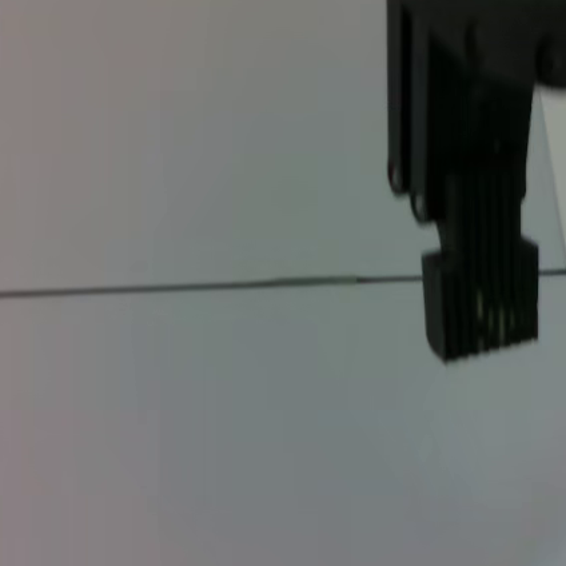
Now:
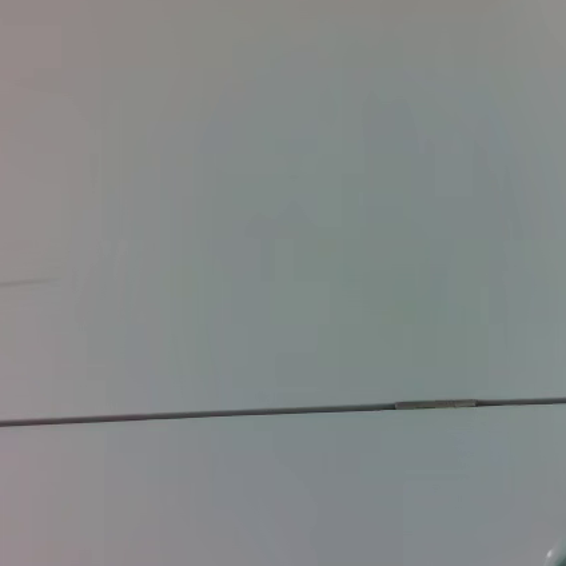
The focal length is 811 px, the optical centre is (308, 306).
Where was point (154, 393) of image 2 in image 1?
[9, 271]
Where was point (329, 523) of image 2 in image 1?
[203, 407]
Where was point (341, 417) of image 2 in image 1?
[217, 297]
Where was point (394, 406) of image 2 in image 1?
[273, 286]
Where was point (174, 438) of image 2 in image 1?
[33, 320]
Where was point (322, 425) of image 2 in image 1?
[197, 306]
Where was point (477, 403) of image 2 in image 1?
[359, 283]
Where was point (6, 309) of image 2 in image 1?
out of view
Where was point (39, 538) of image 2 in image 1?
out of view
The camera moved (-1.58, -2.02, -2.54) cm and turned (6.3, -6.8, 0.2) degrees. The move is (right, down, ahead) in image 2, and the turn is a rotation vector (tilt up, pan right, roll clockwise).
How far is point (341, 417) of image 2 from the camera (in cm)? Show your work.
In image 1: (217, 297)
Lens distortion: small
Corrected for the turn = (217, 297) rotated by (-6.3, 6.8, -0.2) degrees = (314, 386)
Shift in y = 386 - 417 = -31 px
Pixels from centre = 386 - 306 = 80 px
Depth = (focal length * move down - pixels from centre * move ahead) / shift = (811 * (-2.02) - 80 * (-2.54)) / (-31) = (-1638.22 - (-203.2)) / (-31) = -1435.02 / (-31) = 46.3 cm
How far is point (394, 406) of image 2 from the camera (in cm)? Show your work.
In image 1: (273, 286)
Lens distortion: small
Corrected for the turn = (273, 286) rotated by (-6.3, 6.8, -0.2) degrees = (370, 375)
Shift in y = 375 - 406 = -31 px
Pixels from centre = 375 - 306 = 69 px
Depth = (focal length * move down - pixels from centre * move ahead) / shift = (811 * (-2.02) - 69 * (-2.54)) / (-31) = (-1638.22 - (-175.26)) / (-31) = -1462.96 / (-31) = 47.2 cm
